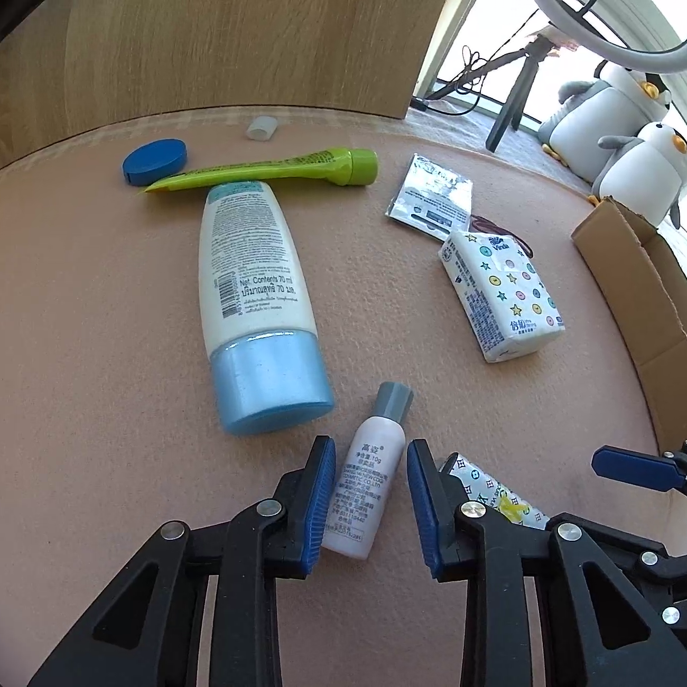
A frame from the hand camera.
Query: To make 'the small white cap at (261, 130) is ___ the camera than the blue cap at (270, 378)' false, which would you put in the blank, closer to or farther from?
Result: Closer to.
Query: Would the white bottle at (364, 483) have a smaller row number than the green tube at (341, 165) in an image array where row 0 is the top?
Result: No.
